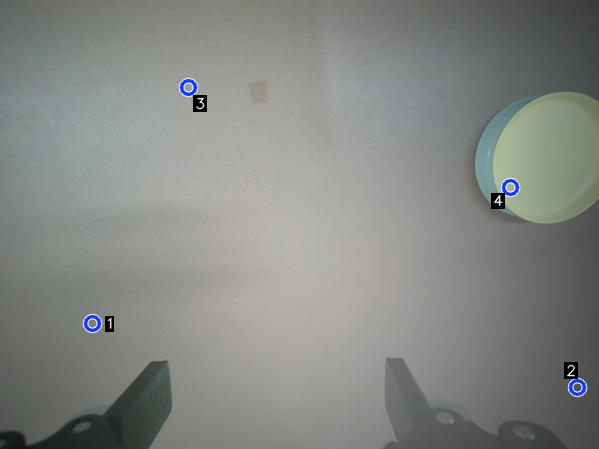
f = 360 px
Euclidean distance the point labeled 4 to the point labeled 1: 684 mm
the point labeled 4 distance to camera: 538 mm
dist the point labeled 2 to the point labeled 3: 817 mm
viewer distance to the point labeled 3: 505 mm
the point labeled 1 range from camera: 578 mm
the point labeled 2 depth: 639 mm
